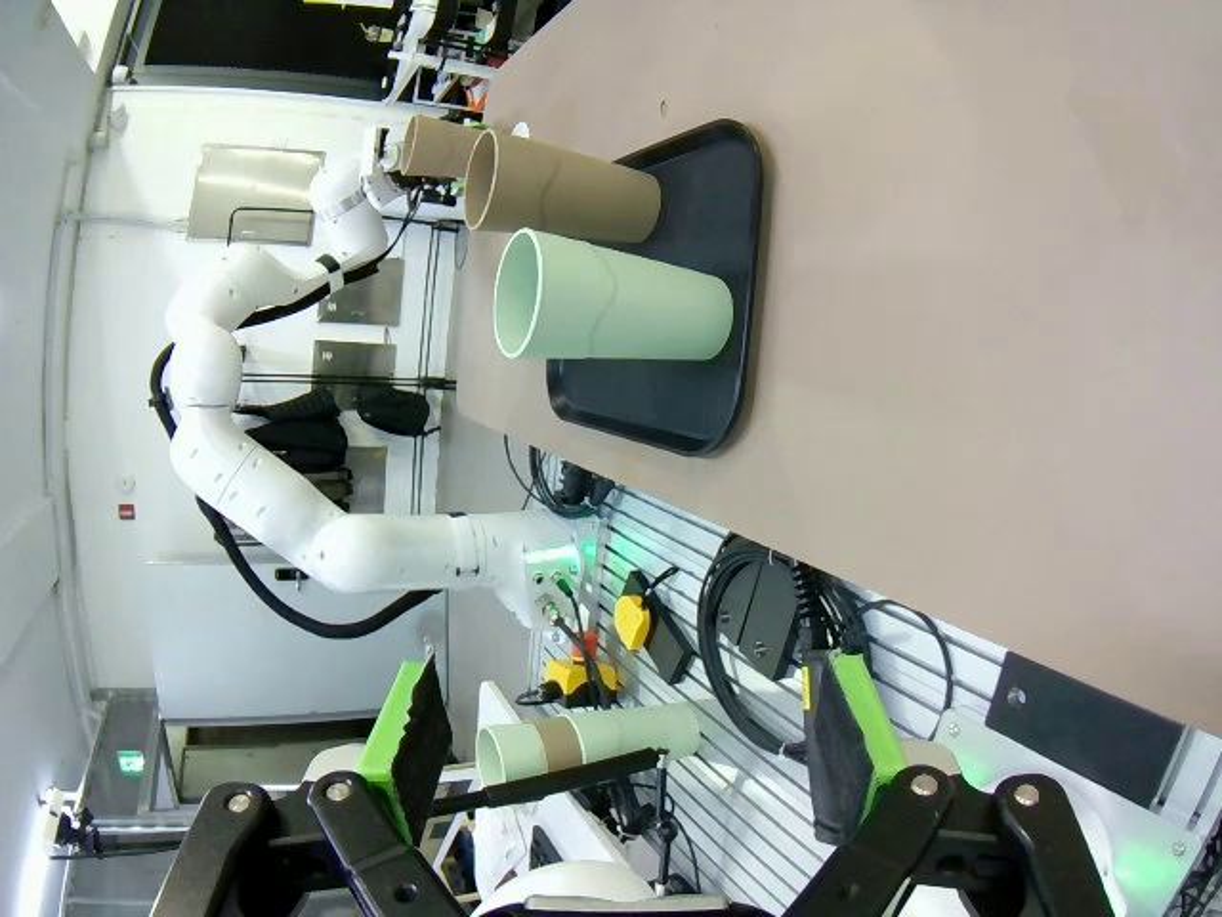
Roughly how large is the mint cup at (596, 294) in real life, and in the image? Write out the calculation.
Actual size ≈ 17.2 cm
Edges: (495, 293), (730, 296)
Apparent size = √((730 - 495)² + (296 - 293)²) = 235 px
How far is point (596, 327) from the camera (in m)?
0.44
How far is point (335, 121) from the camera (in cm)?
358.1
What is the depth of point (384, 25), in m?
3.08
